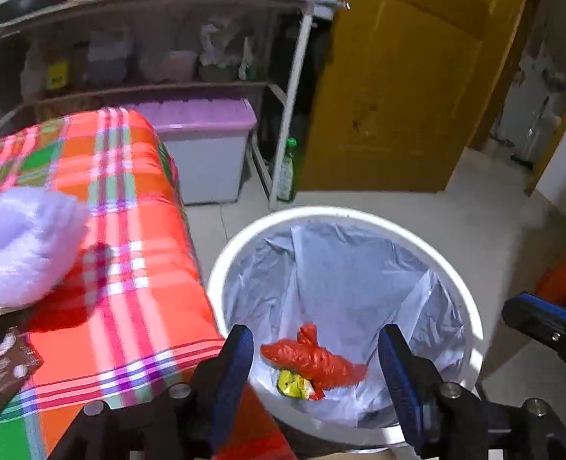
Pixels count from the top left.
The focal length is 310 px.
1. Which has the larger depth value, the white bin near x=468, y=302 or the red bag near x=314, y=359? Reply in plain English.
Of the white bin near x=468, y=302 and the red bag near x=314, y=359, the camera is farther from the red bag.
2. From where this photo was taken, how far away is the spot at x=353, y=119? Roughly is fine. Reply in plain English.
Along the camera's viewing axis, the spot at x=353, y=119 is 41 in out.
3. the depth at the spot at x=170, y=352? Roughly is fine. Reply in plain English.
The photo places the spot at x=170, y=352 at a depth of 5 in.
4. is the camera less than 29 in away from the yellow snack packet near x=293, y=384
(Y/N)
Y
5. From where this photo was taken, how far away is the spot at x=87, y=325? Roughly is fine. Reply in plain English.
The spot at x=87, y=325 has a depth from the camera of 5 in.
